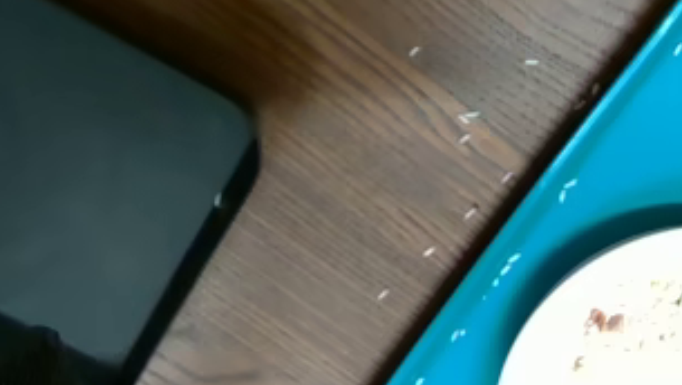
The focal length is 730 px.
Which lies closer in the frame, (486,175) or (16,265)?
(486,175)

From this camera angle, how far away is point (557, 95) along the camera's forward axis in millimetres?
309

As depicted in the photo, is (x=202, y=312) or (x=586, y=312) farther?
(x=202, y=312)

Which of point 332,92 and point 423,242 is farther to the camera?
point 423,242

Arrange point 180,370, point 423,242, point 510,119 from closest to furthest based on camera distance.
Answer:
point 510,119 < point 423,242 < point 180,370

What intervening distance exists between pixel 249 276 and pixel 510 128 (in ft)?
0.454

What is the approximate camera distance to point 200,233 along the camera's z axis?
1.116 feet

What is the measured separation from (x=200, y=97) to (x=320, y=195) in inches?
2.69

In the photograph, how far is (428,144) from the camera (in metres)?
0.321

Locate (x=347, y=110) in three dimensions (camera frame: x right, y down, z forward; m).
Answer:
(0.004, -0.036, 0.319)

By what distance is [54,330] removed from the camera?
36.3 cm

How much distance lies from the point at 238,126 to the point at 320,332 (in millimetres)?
108

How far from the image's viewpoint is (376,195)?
1.088ft

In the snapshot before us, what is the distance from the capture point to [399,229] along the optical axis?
1.104ft

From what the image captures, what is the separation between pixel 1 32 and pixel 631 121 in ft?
0.891

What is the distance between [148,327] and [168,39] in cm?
13.6

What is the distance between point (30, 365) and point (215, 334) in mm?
273

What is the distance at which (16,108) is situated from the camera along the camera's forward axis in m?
0.326

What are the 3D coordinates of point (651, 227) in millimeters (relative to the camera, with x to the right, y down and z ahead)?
(143, 16, 323)

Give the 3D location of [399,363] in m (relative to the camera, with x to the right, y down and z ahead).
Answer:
(0.029, 0.082, 0.361)

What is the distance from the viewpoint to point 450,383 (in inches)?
14.14

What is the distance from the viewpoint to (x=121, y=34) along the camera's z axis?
0.314 meters

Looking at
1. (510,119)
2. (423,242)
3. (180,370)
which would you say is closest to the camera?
(510,119)
